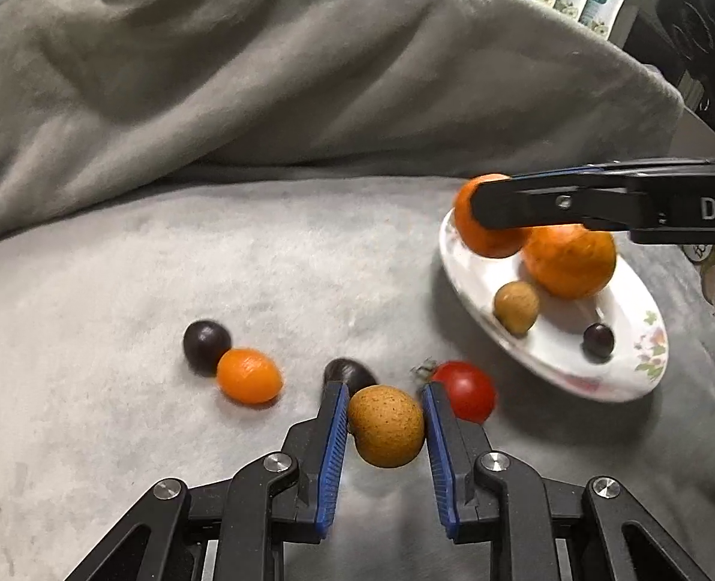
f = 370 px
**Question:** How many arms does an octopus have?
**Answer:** An octopus has eight arms.

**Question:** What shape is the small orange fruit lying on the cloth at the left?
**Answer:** It is oval.

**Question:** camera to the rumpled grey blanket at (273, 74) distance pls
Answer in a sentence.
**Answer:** It's about 21.1cm away.

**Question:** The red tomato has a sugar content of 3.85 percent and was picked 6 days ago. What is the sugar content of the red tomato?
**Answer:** 3.85 percent

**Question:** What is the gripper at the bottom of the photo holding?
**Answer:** It is holding a small, round, yellowish-brown fruit between its fingers.

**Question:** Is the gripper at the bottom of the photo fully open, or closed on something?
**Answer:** It is closed on something.

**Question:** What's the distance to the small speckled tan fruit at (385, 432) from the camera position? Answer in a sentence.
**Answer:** The camera is 10.1cm from the small speckled tan fruit at (385, 432).

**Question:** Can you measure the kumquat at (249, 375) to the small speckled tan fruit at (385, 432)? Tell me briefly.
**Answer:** Close to 7.0cm.

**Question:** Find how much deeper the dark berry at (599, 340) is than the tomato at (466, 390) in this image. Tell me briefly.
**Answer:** About 4.2cm.

